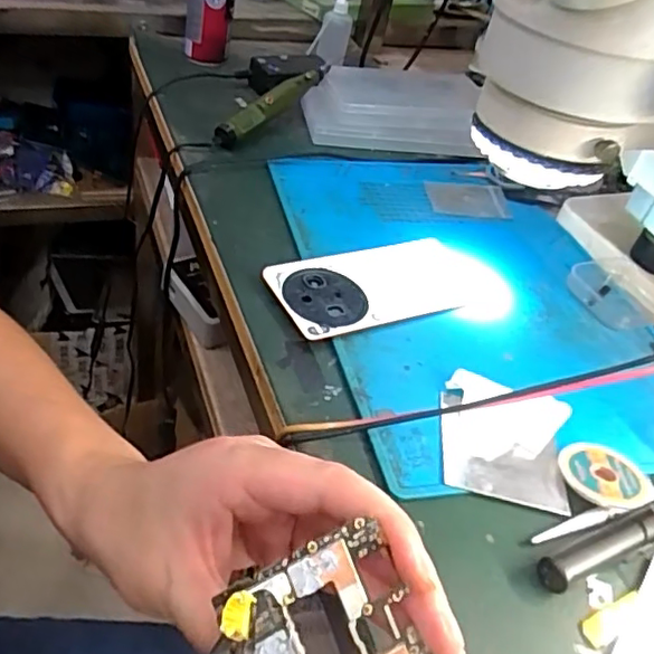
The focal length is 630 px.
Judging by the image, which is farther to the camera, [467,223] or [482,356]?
[467,223]

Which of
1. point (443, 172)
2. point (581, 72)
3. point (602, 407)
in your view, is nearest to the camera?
point (581, 72)

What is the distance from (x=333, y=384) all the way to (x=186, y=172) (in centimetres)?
26.3

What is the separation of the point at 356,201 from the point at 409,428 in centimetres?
24.7

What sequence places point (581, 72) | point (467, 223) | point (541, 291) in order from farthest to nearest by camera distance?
point (467, 223)
point (541, 291)
point (581, 72)

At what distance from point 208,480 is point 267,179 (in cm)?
36.9

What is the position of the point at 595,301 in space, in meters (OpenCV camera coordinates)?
(0.202, -0.021, 0.504)

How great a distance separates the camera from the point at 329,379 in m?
0.397

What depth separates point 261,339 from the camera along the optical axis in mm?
410

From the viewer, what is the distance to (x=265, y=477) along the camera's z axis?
0.223 metres

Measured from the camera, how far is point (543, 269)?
52.7cm

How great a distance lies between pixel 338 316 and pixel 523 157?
152 mm

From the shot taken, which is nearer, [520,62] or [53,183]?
[520,62]

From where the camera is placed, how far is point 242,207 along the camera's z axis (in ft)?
1.660

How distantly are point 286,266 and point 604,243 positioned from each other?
10.93 inches

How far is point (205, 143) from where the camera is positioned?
22.41 inches

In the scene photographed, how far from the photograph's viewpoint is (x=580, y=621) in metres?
0.318

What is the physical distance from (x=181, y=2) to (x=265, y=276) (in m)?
0.534

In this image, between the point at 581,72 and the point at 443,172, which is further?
the point at 443,172

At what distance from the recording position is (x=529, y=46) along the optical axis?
0.339 m

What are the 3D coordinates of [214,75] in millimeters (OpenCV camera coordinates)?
(-128, -285, 692)

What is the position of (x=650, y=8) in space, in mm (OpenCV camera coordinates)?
(148, -147, 299)

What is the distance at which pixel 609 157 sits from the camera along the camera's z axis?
0.362 m
